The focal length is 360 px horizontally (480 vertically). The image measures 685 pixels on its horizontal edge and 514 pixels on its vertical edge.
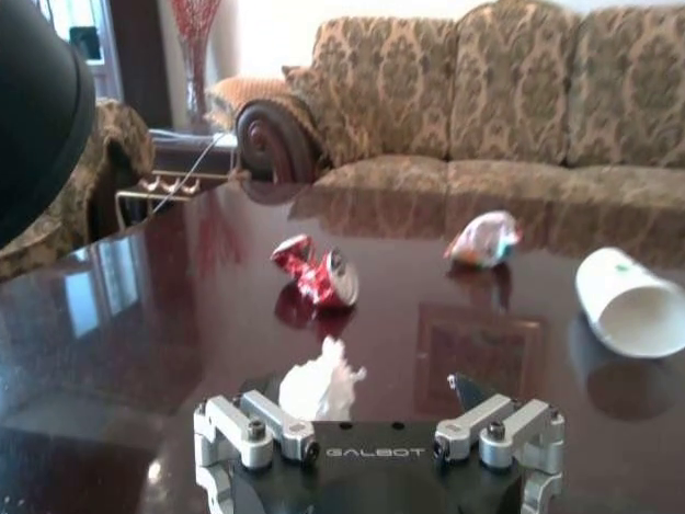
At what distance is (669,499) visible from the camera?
22.5 cm

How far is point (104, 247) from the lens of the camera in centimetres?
59.1

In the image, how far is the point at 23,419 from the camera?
0.924ft

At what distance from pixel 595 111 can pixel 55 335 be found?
199.9 centimetres

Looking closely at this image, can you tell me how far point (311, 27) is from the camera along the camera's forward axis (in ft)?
7.197

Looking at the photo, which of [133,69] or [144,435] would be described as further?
[133,69]

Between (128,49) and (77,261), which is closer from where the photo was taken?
(77,261)

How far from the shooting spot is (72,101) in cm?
34.9

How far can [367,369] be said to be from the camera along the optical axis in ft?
1.086

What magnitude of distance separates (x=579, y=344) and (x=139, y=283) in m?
0.535

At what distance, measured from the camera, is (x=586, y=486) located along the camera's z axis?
230 millimetres

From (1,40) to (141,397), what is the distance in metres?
0.243

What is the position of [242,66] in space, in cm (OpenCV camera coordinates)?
(-65.7, -94.6, 236.6)

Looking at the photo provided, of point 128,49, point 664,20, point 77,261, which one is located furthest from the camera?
point 128,49

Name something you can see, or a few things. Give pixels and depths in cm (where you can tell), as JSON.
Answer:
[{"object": "crumpled white paper", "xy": [319, 383]}, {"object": "crushed red can", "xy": [316, 272], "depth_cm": 42.7}]

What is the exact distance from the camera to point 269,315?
1.362 ft

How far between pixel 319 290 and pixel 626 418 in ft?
0.976

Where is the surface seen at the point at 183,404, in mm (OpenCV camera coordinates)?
(-132, 92, 293)
